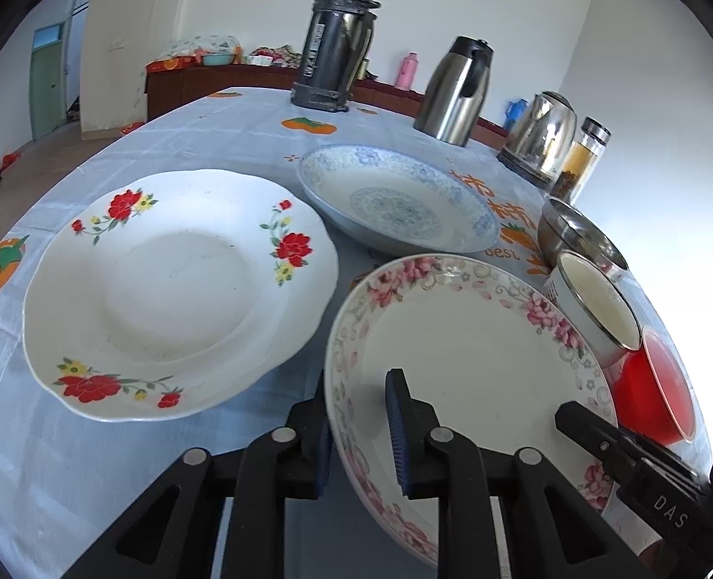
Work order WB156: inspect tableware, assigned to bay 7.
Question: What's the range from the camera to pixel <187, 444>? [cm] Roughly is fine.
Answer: 9 cm

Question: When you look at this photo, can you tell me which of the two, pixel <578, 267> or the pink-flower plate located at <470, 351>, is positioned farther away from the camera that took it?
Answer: pixel <578, 267>

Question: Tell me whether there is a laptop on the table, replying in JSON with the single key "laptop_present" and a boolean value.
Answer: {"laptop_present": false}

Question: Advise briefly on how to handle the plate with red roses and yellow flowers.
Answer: Grip the rim gently; avoid dropping it.

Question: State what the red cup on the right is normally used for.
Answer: Holding drinks

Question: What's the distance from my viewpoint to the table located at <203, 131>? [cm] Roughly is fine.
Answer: 32 cm

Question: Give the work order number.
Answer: WB156

